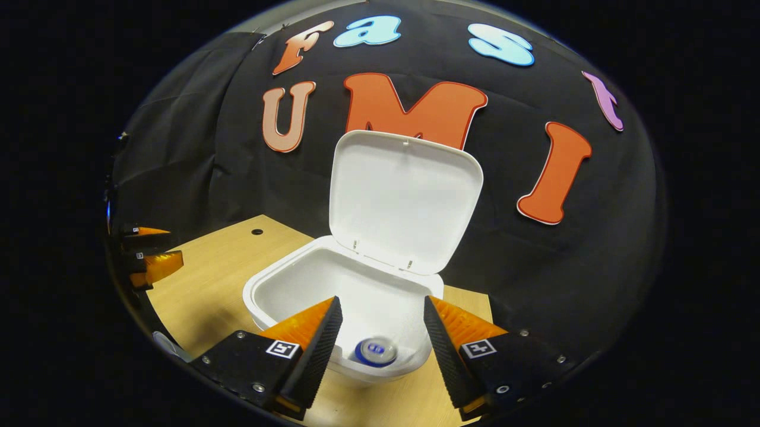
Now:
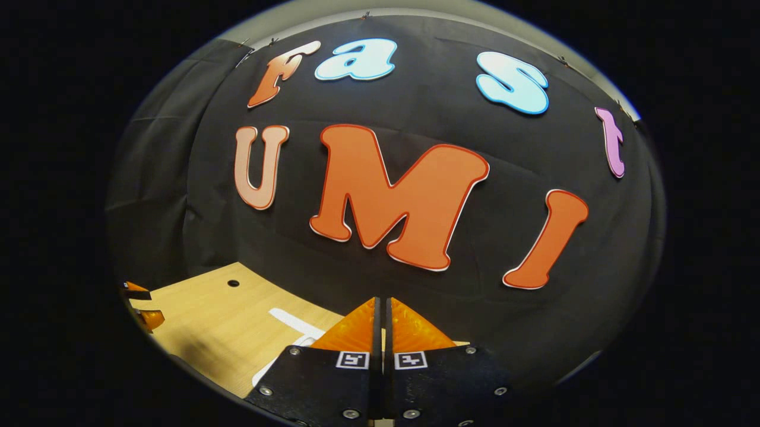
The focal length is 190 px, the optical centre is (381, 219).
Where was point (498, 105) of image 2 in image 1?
[490, 58]
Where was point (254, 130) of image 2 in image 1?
[281, 90]
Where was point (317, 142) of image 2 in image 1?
[340, 88]
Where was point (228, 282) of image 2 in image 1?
[251, 231]
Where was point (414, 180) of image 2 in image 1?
[424, 107]
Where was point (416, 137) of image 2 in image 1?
[423, 78]
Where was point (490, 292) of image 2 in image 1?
[506, 221]
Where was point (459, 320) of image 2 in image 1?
[476, 255]
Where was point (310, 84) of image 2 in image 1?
[329, 51]
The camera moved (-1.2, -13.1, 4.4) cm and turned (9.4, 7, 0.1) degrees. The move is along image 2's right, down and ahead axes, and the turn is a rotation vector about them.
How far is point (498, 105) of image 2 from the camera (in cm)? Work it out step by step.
In image 1: (490, 58)
Lens distortion: too large to triangulate
Estimated depth ≈ 24.8 cm
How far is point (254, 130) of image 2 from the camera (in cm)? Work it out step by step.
In image 1: (281, 90)
Lens distortion: too large to triangulate
Estimated depth ≈ 42.0 cm
